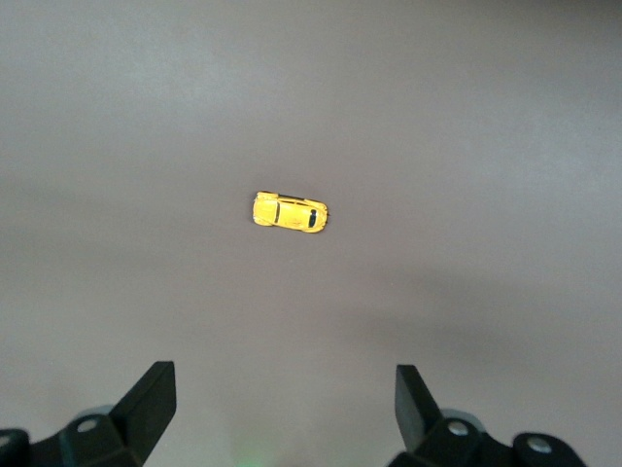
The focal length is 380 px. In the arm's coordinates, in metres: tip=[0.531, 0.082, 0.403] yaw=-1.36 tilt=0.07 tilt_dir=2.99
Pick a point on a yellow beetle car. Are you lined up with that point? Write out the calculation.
Yellow beetle car: at (277, 209)
Spot straight below the gripper: (309, 229)
Error right in the image ≈ -0.044 m
Error up in the image ≈ 0.030 m
Image right, in the arm's axes = (cos(yaw), sin(yaw)) = (cos(-1.36), sin(-1.36)) = (0.209, -0.978)
Image up, in the arm's axes = (-sin(yaw), cos(yaw)) = (0.978, 0.209)
Move = error right * image right + error up * image up = -0.044 * (0.209, -0.978) + 0.030 * (0.978, 0.209) = (0.020, 0.049) m
New position = tip + move = (0.531, 0.082) + (0.020, 0.049) = (0.551, 0.131) m
Distance to move = sqrt(0.020^2 + 0.049^2) = 0.053 m
Lined up (within 0.02 m)? 0.053 >= 0.02, so no
